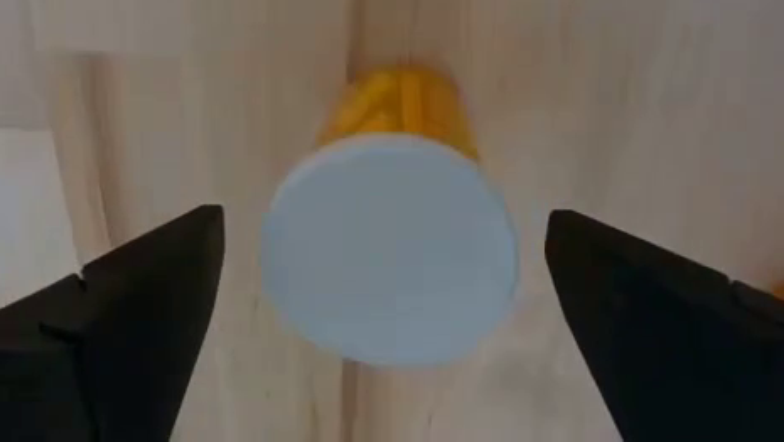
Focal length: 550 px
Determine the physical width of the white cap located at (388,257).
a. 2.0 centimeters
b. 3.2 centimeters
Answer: b.
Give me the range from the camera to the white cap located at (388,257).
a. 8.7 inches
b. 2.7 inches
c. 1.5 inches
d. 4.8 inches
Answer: b.
